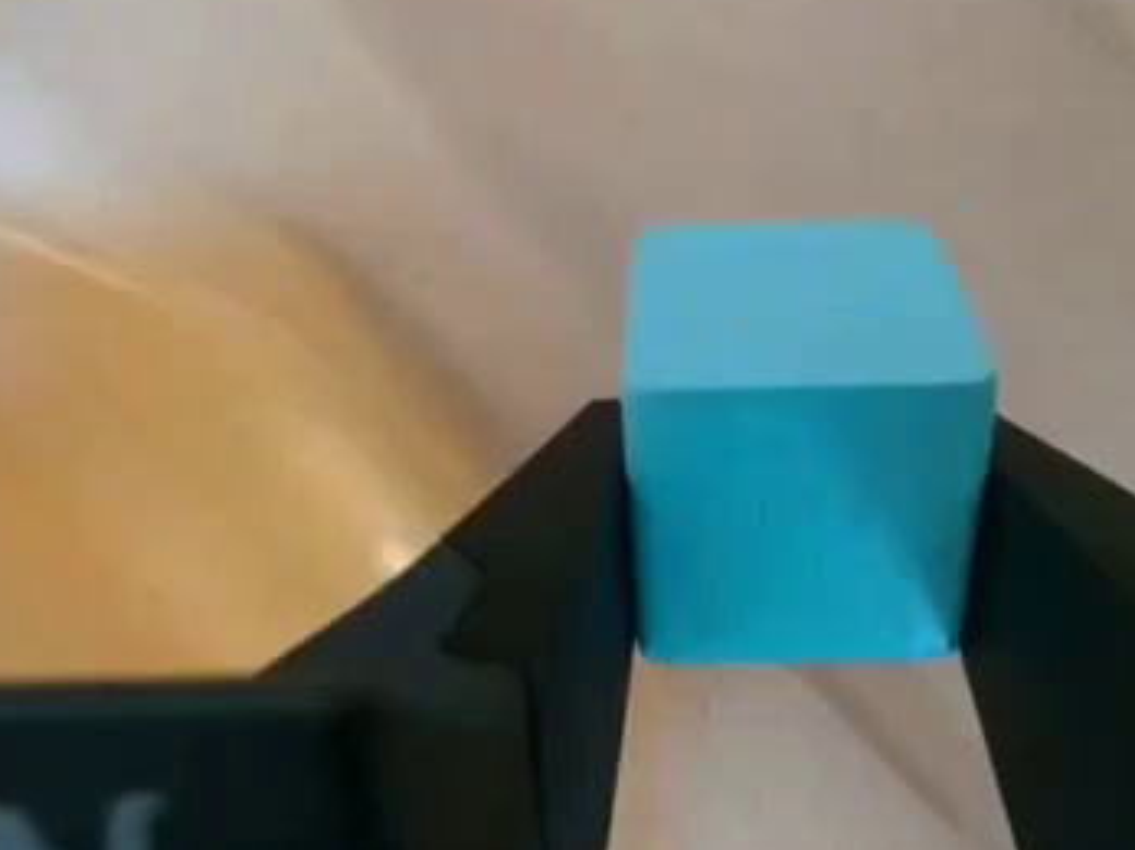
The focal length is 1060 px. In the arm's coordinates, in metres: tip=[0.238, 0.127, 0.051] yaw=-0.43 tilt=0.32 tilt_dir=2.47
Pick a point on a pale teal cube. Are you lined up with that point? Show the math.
Pale teal cube: pixel (809, 442)
Going straight down, the gripper lands at: (794, 450)
Offset right in the image ≈ 0.005 m
Offset up in the image ≈ 0.012 m
Image right, in the arm's axes = (cos(yaw), sin(yaw)) = (cos(-0.43), sin(-0.43)) = (0.909, -0.417)
Image up, in the arm's axes = (-sin(yaw), cos(yaw)) = (0.417, 0.909)
Move = offset right * image right + offset up * image up = 0.005 * (0.909, -0.417) + 0.012 * (0.417, 0.909) = (0.010, 0.009) m
Goal = tip + move = (0.238, 0.127) + (0.010, 0.009) = (0.248, 0.136) m
Length of the move = sqrt(0.010^2 + 0.009^2) = 0.013 m
Lined up (within 0.02 m)? 0.013 < 0.02, so yes
